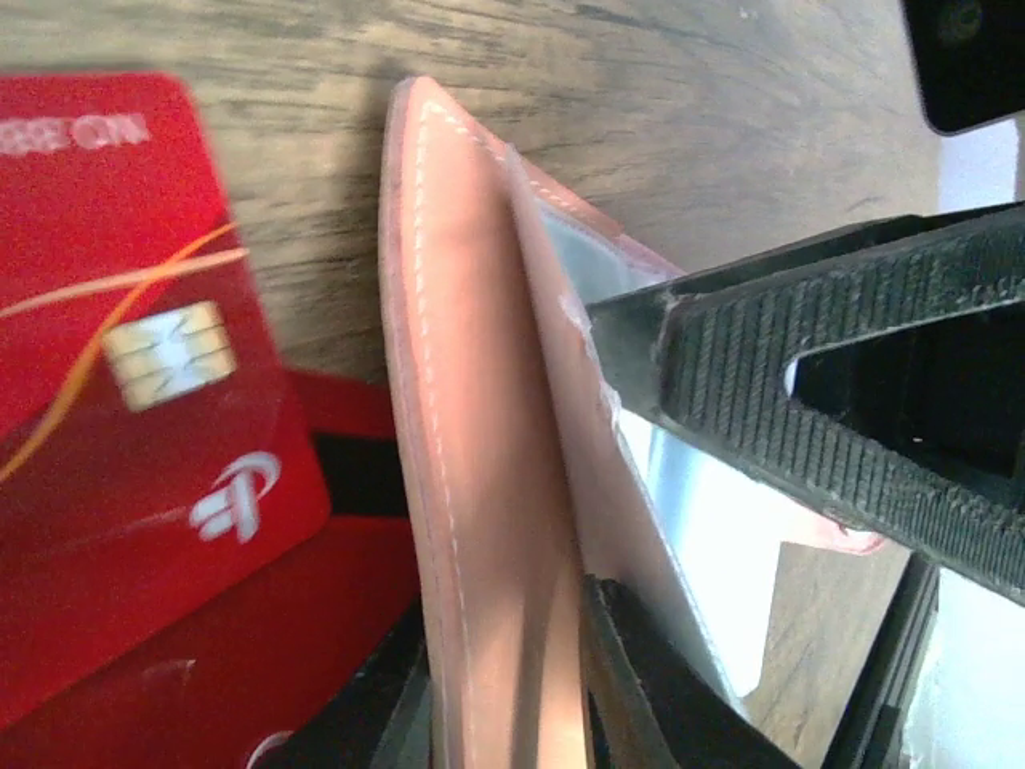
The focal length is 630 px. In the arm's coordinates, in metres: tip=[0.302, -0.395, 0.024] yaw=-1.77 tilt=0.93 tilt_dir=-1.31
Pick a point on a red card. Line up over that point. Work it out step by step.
Red card: pixel (162, 476)
Going straight down, the gripper lands at: (522, 618)
Gap right in the image ≈ -0.045 m
Gap up in the image ≈ 0.028 m
Image right, in the arm's axes = (cos(yaw), sin(yaw)) = (cos(-1.77), sin(-1.77)) = (-0.198, -0.980)
Image up, in the arm's axes = (-sin(yaw), cos(yaw)) = (0.980, -0.198)
Move = gap right · image right + gap up · image up = -0.045 · (-0.198, -0.980) + 0.028 · (0.980, -0.198) = (0.036, 0.039) m
Goal = tip + move = (0.302, -0.395) + (0.036, 0.039) = (0.338, -0.356) m
Length of the move = √(0.036² + 0.039²) = 0.053 m
Lined up already (within 0.02 m)? 0.053 ≥ 0.02, so no
